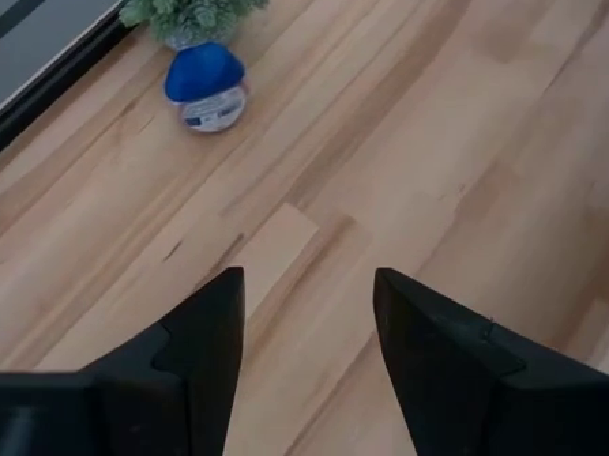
To find the green spiky plant ball in a copy of this photo rotated 180 degrees, should you look on the left or right?
Right.
Which side of the frame should the arm head for if it wants to touch the blue-capped bottle near [206, 90]: left or right?
Left.
Would the green spiky plant ball survive a crop that discards everything to the right of the gripper?
Yes.
If you covered the half of the photo that doesn't show the blue-capped bottle near [206, 90], which half would stay visible, left or right?
Left.
